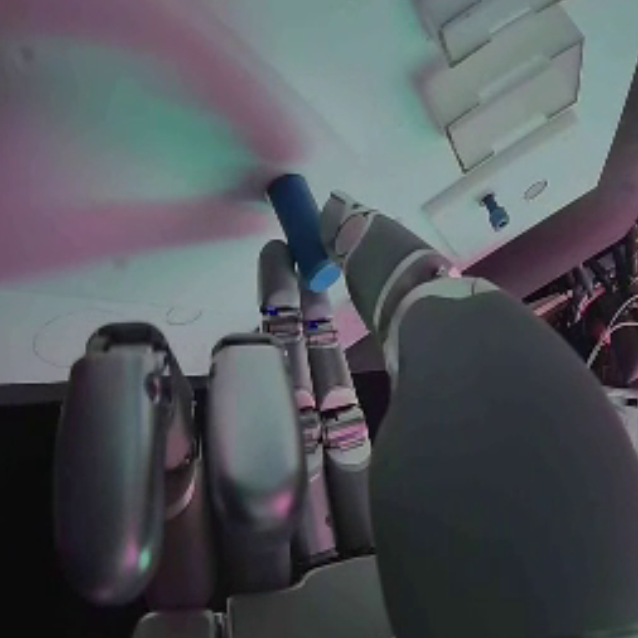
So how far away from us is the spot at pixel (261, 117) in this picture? 11.8 cm
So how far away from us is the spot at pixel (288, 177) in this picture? 14.5 cm
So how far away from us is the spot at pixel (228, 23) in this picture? 8.6 cm
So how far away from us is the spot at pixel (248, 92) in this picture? 10.8 cm
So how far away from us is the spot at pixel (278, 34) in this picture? 9.4 cm
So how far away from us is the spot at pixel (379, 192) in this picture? 17.9 cm
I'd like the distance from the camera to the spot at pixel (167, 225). 14.4 cm
